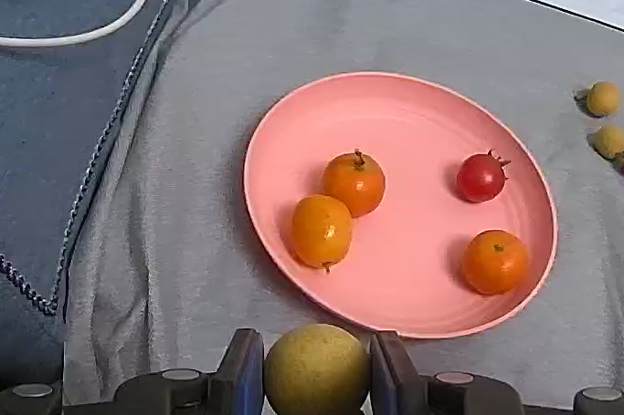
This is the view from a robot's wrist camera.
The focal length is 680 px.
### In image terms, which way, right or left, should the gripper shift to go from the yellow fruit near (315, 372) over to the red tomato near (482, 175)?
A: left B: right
B: right

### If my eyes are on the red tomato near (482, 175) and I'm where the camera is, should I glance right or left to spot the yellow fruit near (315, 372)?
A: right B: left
B: left

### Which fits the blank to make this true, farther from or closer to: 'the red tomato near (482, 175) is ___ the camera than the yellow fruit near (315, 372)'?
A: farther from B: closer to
A: farther from

